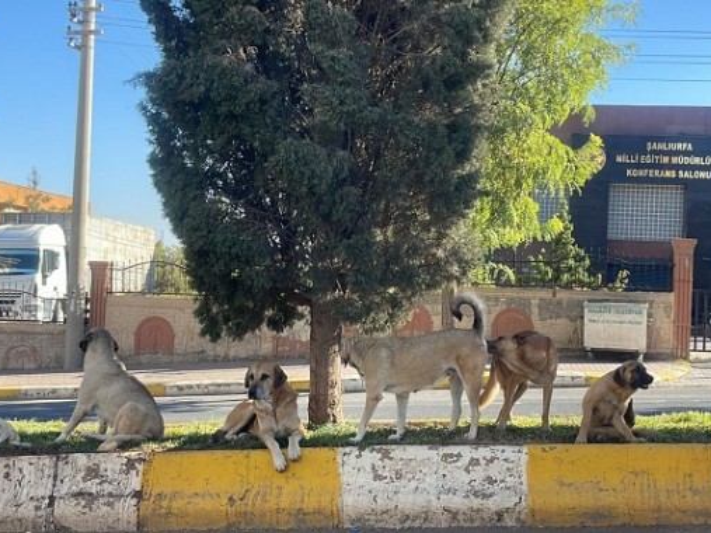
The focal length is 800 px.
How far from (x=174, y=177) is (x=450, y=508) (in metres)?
3.25

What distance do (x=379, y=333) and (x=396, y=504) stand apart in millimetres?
2050

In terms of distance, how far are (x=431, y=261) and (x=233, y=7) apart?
98.5 inches

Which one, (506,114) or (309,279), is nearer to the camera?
(309,279)

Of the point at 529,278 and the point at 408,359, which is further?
the point at 529,278

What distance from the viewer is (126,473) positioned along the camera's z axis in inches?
217

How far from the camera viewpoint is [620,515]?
17.0 feet

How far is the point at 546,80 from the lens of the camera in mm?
15359

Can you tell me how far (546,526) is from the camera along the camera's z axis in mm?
5179

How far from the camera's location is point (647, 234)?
3465 cm

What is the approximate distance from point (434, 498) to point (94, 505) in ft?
7.41

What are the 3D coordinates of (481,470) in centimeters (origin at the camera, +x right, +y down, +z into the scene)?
(84, 136, 534)

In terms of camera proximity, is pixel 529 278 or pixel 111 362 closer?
pixel 111 362

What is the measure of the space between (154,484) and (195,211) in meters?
2.01

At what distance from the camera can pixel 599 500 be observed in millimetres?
5199

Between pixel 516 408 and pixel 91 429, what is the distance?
539 cm

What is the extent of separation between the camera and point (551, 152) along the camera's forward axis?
15942 mm

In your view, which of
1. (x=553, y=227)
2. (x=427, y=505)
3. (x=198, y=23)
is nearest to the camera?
(x=427, y=505)

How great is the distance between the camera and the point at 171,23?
650 cm

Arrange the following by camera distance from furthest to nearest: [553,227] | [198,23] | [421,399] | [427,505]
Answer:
[553,227] → [421,399] → [198,23] → [427,505]

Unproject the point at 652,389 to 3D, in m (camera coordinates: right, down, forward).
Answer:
(4.99, 2.06, 13.29)

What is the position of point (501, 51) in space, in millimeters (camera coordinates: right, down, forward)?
(2666, -3936, 14588)

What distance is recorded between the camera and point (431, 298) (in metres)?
17.5
